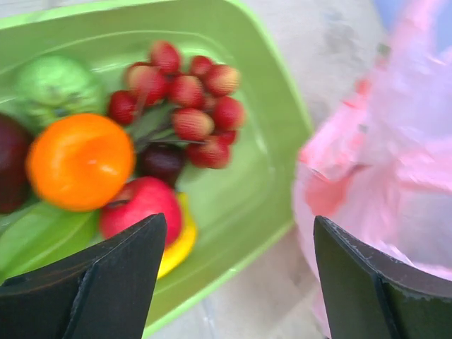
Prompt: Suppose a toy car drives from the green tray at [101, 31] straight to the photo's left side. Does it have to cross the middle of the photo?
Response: no

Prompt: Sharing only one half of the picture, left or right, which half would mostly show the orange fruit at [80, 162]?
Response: left

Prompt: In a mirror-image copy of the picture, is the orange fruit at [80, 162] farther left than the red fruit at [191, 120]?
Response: no

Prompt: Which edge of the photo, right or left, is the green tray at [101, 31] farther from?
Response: right

